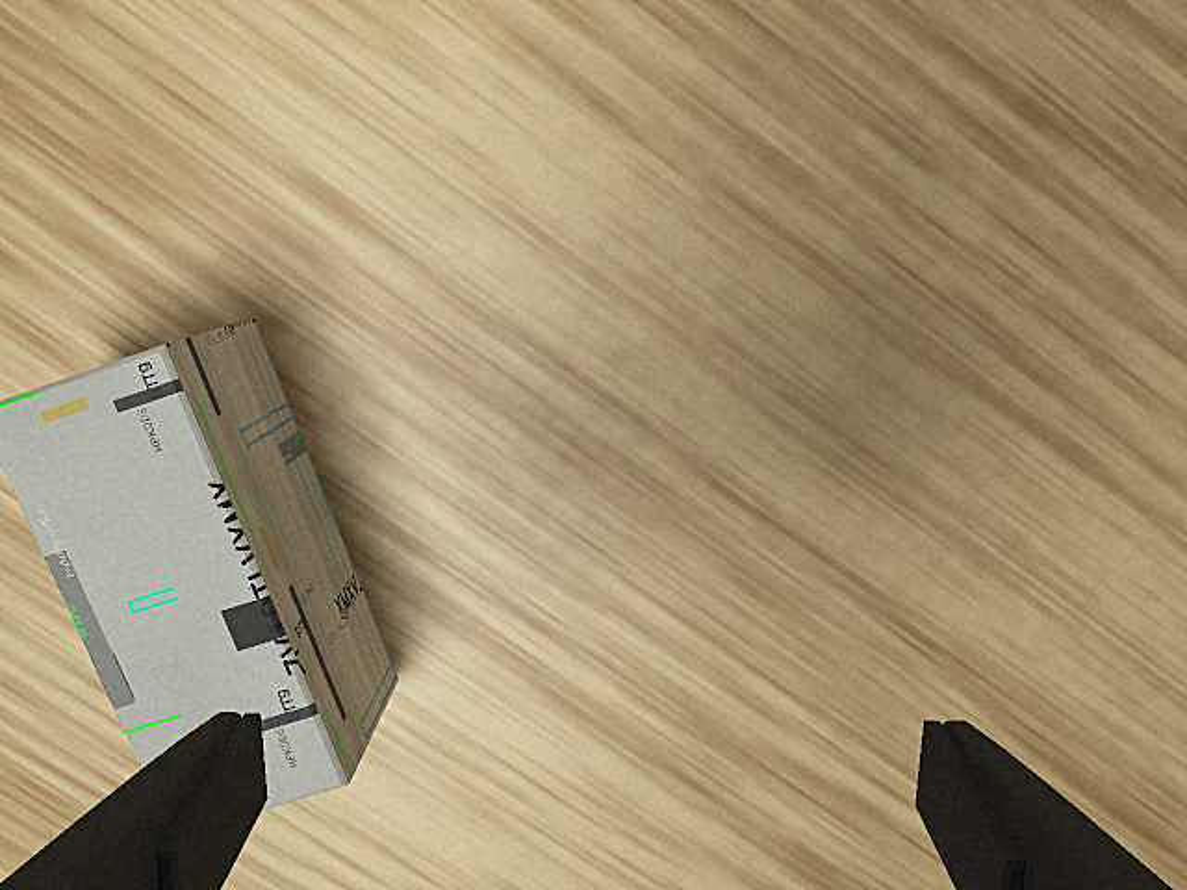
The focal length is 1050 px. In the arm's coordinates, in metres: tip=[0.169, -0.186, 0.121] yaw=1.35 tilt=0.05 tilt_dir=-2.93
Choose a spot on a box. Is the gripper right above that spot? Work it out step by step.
Box: pixel (203, 555)
Where the gripper would land: (602, 552)
Gap right in the picture: about -0.061 m
Gap up in the picture: about 0.012 m
Picture right, in the arm's axes = (cos(yaw), sin(yaw)) = (cos(1.35), sin(1.35)) = (0.219, 0.976)
Picture up, in the arm's axes = (-sin(yaw), cos(yaw)) = (-0.976, 0.219)
Move = gap right * picture right + gap up * picture up = -0.061 * (0.219, 0.976) + 0.012 * (-0.976, 0.219) = (-0.025, -0.057) m
Target = tip + move = (0.169, -0.186) + (-0.025, -0.057) = (0.144, -0.243) m
Distance to move = sqrt((-0.025)^2 + (-0.057)^2) = 0.062 m
Lined up (within 0.02 m)? 0.062 >= 0.02, so no
